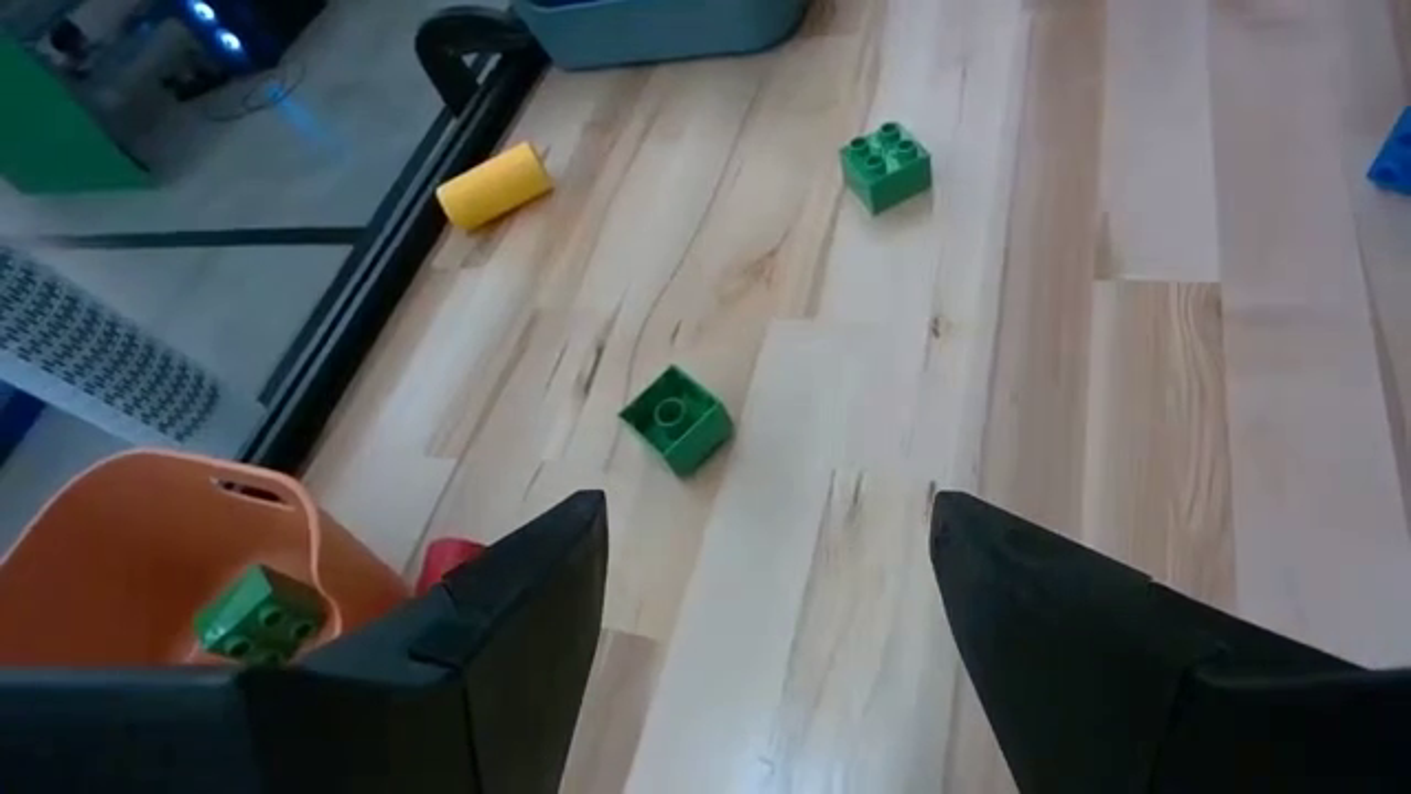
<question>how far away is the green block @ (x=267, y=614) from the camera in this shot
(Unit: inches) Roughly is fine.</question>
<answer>From the viewpoint of this photo, the green block @ (x=267, y=614) is 11 inches away.</answer>
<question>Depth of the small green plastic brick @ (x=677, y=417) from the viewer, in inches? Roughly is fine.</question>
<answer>The small green plastic brick @ (x=677, y=417) has a depth from the camera of 12 inches.</answer>
